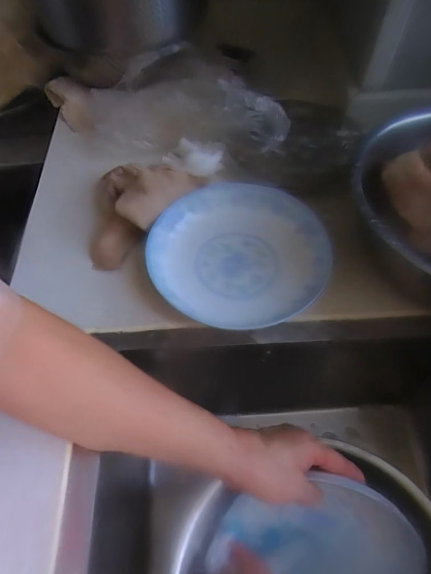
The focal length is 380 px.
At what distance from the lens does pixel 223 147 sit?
468 millimetres

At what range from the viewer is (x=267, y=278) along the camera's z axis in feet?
1.236

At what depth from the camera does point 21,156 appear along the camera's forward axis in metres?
0.586

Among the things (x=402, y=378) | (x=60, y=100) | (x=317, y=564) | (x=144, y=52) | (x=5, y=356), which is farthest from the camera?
(x=60, y=100)

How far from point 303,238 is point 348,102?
0.230 m

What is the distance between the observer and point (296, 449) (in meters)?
0.308

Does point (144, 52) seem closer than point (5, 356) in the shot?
No

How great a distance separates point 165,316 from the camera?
37.0cm

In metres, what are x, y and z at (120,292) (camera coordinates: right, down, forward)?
(-0.097, 0.006, 0.385)

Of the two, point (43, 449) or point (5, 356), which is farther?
point (43, 449)

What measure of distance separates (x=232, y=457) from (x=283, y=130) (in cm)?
34.8

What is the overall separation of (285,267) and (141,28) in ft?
1.120

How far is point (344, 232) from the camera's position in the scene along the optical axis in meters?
0.399

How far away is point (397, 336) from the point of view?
1.170 feet

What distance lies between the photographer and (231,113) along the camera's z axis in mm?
428

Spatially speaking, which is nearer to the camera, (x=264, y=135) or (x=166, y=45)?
(x=264, y=135)

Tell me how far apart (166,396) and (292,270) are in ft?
0.569

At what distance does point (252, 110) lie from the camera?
41.7cm

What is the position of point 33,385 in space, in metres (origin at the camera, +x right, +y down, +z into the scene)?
(-0.125, 0.068, 0.260)

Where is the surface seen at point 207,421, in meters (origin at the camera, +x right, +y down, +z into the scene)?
(-0.006, 0.108, 0.303)

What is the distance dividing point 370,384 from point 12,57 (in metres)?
0.688

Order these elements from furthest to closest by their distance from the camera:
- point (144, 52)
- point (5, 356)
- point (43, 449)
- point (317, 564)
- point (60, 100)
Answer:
point (60, 100)
point (144, 52)
point (317, 564)
point (43, 449)
point (5, 356)

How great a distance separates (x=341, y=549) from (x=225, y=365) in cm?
21.0
